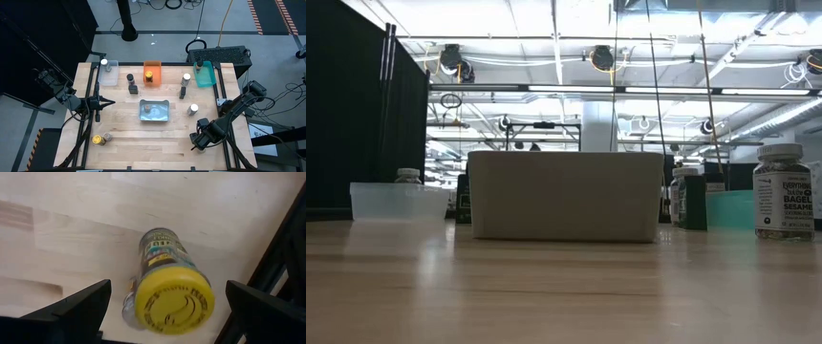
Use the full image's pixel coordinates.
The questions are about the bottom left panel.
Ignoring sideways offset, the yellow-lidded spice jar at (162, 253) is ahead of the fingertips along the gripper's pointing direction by 0.007 metres.
